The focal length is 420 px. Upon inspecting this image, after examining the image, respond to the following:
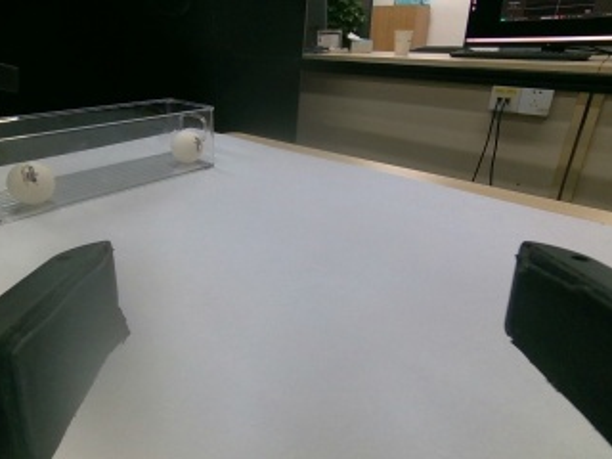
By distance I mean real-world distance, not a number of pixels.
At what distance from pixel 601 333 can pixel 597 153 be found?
146.5 cm

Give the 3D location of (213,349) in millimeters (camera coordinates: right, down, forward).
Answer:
(-50, 64, 217)

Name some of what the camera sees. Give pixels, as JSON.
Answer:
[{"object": "tray", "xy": [77, 121]}]

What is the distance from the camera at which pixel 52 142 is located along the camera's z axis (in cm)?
34.7

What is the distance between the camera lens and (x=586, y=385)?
8.5 cm

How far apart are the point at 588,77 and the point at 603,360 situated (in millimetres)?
1452

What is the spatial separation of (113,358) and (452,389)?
16.9 cm

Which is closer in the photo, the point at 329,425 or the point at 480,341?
the point at 329,425

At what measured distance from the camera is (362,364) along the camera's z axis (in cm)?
21.4

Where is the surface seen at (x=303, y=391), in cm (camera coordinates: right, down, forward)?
(-0.2, 7.6, 19.5)

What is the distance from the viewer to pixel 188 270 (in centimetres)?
28.7

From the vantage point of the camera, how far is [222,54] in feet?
3.412

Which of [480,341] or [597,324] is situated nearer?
[597,324]

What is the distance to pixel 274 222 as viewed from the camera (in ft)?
1.200

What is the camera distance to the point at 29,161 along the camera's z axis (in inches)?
13.32

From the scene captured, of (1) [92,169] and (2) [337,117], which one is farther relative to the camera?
(2) [337,117]

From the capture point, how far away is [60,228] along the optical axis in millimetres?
338

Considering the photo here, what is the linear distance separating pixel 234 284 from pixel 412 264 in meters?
0.129
